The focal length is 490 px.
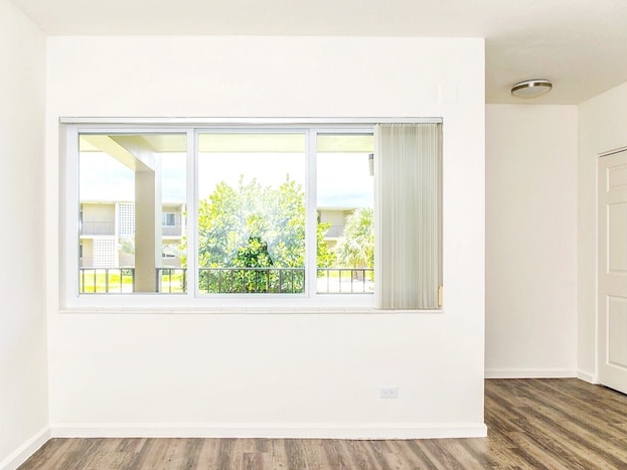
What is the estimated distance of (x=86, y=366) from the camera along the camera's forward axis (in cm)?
317

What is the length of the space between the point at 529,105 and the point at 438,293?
8.16ft

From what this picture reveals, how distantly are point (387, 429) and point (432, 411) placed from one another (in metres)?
0.31

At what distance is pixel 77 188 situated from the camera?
10.9 feet

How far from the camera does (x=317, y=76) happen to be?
10.5 feet

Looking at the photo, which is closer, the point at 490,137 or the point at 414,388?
the point at 414,388

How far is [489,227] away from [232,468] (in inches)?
125

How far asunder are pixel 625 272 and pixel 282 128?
3.13 metres

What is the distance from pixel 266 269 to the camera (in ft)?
11.0

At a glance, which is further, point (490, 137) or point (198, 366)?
point (490, 137)

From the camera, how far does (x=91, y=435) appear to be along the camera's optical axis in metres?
3.15

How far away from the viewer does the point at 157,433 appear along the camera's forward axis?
3163 mm

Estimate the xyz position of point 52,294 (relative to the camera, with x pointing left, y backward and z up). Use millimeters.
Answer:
(1681, -3163, -383)

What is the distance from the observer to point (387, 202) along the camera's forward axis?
10.7 feet

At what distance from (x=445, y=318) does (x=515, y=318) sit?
1.82 metres

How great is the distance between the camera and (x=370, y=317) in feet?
10.6

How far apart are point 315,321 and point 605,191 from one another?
299cm

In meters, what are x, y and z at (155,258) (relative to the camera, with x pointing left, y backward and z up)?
(1.08, -3.35, -0.16)

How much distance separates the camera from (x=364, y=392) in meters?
3.22

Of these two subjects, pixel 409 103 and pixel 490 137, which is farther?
pixel 490 137

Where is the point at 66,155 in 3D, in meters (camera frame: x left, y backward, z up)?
(1.64, -3.27, 0.53)
